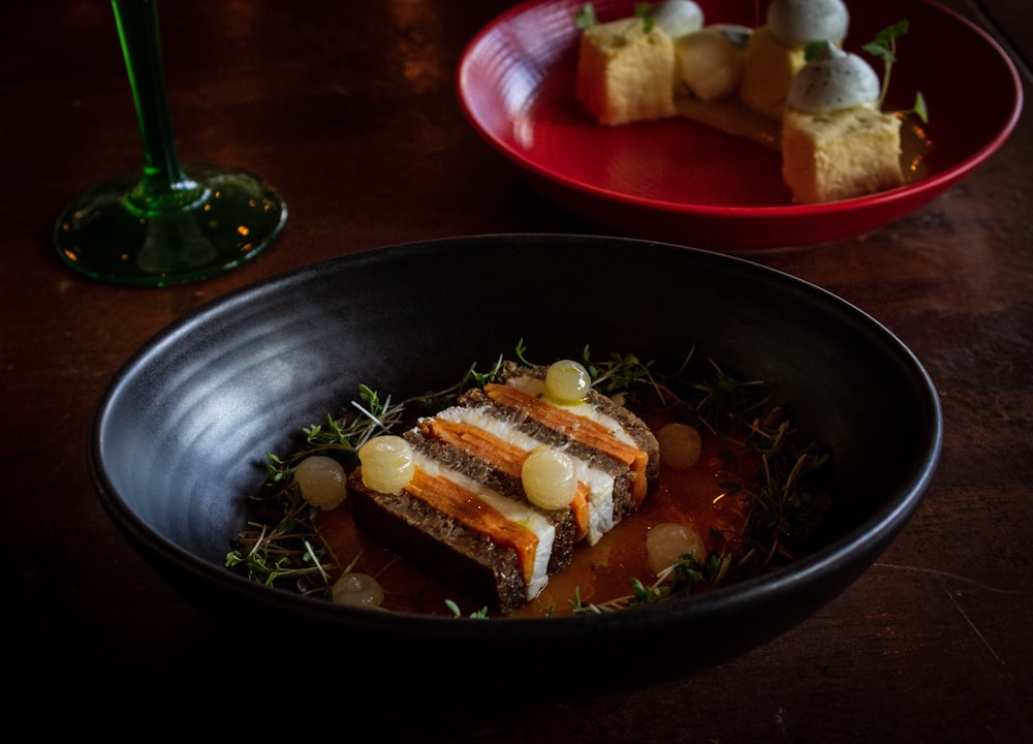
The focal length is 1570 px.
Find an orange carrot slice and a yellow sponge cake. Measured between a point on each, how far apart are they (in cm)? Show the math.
Orange carrot slice: pixel (577, 431), depth ≈ 39.1 cm
Yellow sponge cake: pixel (840, 154), depth ≈ 52.6 cm
Gap in the image plane ≈ 12.8 cm
Depth gap = 52.6 − 39.1 = 13.5 cm
Total distance = √(gap in the image plane² + depth gap²) = √(12.8² + 13.5²) = 18.6 cm
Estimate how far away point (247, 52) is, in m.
0.665
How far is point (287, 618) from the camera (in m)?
0.307
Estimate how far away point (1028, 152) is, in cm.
56.9
